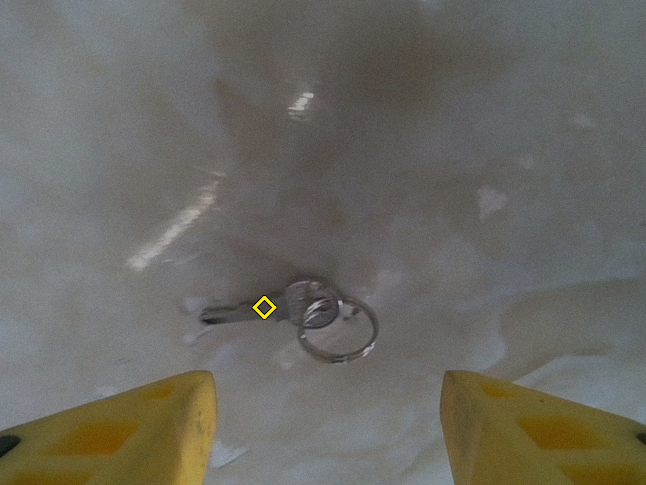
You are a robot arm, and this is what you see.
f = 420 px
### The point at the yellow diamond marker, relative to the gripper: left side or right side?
left

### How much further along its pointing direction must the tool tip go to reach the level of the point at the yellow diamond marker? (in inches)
1.1

